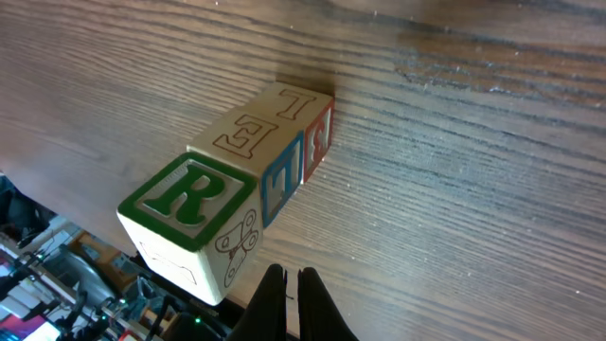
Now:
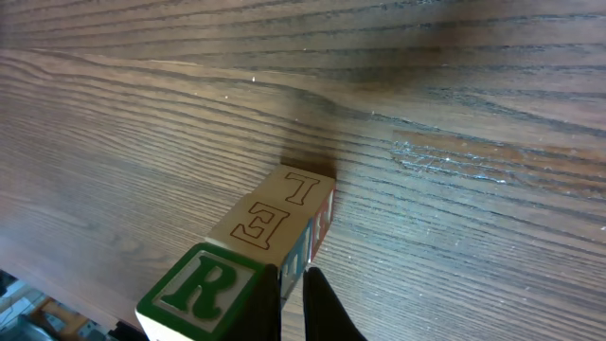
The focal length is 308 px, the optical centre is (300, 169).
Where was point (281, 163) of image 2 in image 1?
[277, 80]
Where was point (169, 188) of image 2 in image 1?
[169, 114]
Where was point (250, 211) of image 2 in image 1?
[236, 123]
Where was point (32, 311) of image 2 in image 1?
[71, 241]
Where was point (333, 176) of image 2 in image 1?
[332, 94]
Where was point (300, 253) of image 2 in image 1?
[289, 169]
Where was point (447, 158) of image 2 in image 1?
[457, 68]
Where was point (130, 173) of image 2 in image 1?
[130, 99]
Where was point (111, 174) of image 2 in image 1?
[112, 101]
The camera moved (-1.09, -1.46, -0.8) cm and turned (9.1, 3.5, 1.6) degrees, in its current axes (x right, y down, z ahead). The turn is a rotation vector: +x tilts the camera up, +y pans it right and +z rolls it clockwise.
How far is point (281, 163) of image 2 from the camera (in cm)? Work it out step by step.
Same point in image 1: (277, 80)
Lens distortion: small
Without the rotation = (277, 80) rotated by (-9.1, -3.5, -1.6) degrees = (257, 132)
Disparity in y = 132 - 163 = -31 px
Pixels from centre = 132 - 169 = -37 px
Depth = (focal length · move down - pixels from centre · move ahead) / disparity = (308 · (-1.46) - (-37) · (-0.8)) / (-31) = (-449.68 - 29.6) / (-31) = -479.28 / (-31) = 15.5 cm
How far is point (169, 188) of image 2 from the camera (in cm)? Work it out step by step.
Same point in image 1: (169, 114)
Lens distortion: small
Without the rotation = (169, 114) rotated by (-9.1, -3.5, -1.6) degrees = (147, 167)
Disparity in x = 147 - 169 = -22 px
Pixels from centre = 147 - 300 = -153 px
Depth = (focal length · move right - pixels from centre · move ahead) / disparity = (308 · (-1.09) - (-153) · (-0.8)) / (-22) = (-335.72 - 122.4) / (-22) = -458.12 / (-22) = 20.8 cm
